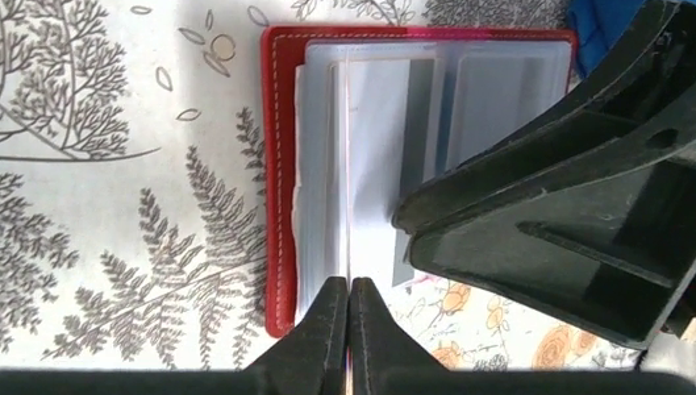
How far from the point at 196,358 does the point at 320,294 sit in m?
0.082

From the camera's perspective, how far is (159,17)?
0.151 m

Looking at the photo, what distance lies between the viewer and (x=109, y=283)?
0.163 m

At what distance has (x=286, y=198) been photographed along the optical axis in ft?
0.595

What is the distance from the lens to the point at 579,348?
363 millimetres

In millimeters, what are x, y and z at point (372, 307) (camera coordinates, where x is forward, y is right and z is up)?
(116, 5, -23)

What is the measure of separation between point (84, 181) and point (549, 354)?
288 millimetres

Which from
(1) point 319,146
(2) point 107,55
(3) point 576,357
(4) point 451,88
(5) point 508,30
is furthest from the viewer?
(3) point 576,357

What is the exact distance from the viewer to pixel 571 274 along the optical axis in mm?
181

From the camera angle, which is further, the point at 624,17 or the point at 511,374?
the point at 624,17

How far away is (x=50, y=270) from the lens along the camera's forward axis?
0.152 meters

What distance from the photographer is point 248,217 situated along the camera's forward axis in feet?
0.605

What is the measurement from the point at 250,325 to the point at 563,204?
0.112 m

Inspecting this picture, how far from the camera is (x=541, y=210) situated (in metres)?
0.169

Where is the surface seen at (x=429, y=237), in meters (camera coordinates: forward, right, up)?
(0.172, 0.025, -0.012)

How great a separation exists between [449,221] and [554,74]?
107 millimetres

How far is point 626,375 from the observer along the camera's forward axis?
3.3 cm

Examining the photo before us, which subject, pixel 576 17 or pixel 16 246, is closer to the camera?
pixel 16 246

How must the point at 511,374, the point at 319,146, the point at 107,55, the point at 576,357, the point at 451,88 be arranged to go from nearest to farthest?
the point at 511,374
the point at 107,55
the point at 319,146
the point at 451,88
the point at 576,357

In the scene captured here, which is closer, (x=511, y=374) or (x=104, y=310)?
(x=511, y=374)

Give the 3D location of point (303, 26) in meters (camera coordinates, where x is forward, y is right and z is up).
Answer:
(0.172, -0.013, 0.051)

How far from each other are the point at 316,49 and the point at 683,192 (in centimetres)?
11.8

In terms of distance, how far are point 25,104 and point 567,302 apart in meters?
0.166
